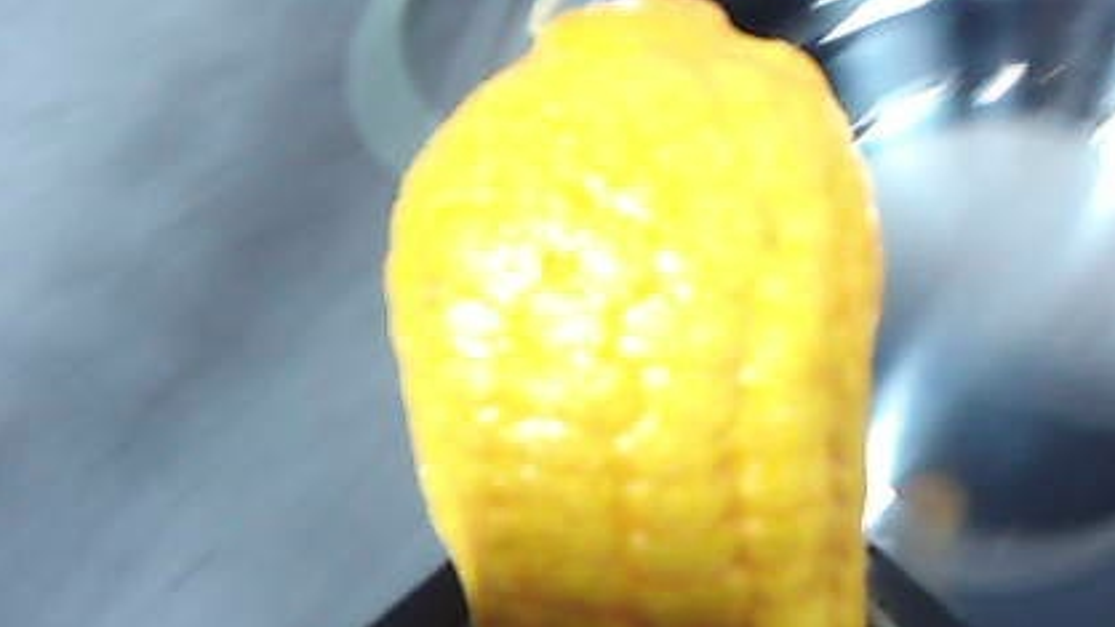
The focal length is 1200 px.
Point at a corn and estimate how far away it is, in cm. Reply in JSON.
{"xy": [636, 257], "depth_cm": 8.9}
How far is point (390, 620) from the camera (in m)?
0.105
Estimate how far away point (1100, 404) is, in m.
0.331
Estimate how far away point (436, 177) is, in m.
0.095
